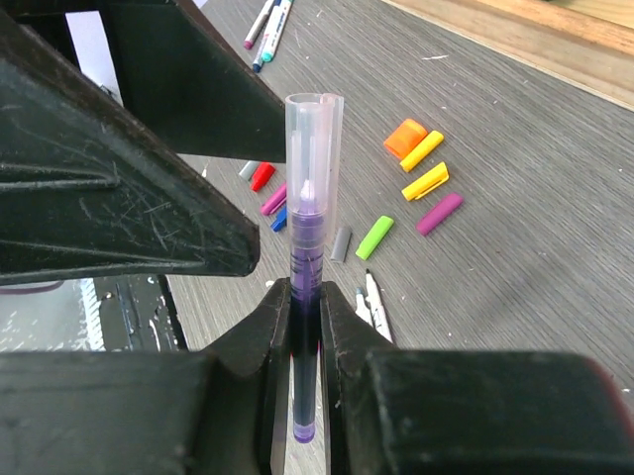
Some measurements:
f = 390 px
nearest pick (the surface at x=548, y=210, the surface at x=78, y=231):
the surface at x=78, y=231
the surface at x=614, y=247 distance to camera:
25.1cm
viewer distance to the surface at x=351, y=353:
7.8cm
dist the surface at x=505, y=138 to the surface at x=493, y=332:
15.5cm
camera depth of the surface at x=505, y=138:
31.1cm
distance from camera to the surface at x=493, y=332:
27.0cm
